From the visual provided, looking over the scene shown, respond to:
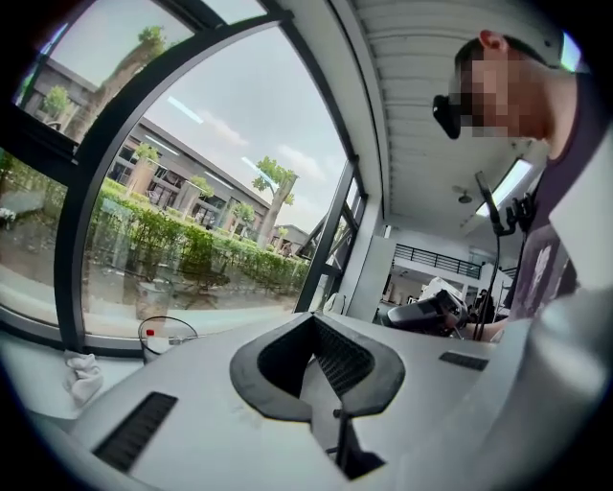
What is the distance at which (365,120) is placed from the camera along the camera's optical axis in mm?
1015

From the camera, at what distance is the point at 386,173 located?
1.645 meters

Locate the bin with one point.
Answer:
(163, 338)

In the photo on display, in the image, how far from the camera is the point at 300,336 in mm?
92

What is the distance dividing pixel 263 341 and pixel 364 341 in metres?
0.053

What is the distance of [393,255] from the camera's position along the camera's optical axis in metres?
1.784

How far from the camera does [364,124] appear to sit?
3.478 ft

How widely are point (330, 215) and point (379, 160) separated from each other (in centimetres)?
93.0

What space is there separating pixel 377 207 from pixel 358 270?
3.218 feet

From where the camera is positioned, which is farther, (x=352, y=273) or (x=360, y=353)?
(x=352, y=273)

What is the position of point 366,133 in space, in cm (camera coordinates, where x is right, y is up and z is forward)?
(56.4, 107.9, 115.0)

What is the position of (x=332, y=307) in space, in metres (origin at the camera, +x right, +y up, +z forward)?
(0.298, -0.761, 1.664)

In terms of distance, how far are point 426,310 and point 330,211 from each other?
127.8cm

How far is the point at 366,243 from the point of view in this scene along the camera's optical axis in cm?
193.3

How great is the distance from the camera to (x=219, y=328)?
732mm

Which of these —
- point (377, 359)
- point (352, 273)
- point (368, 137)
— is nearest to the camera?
point (377, 359)

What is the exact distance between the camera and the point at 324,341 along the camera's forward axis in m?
0.093

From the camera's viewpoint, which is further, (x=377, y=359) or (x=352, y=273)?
(x=352, y=273)
